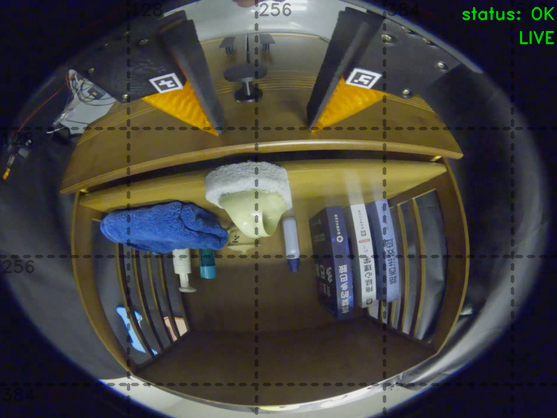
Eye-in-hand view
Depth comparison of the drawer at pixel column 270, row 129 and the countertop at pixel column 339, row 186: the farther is the countertop.
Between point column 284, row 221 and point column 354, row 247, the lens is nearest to point column 354, row 247.
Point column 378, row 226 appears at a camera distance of 353 mm.
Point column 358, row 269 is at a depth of 345 mm.
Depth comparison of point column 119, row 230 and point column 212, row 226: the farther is point column 212, row 226.
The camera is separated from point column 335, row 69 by 63 mm.
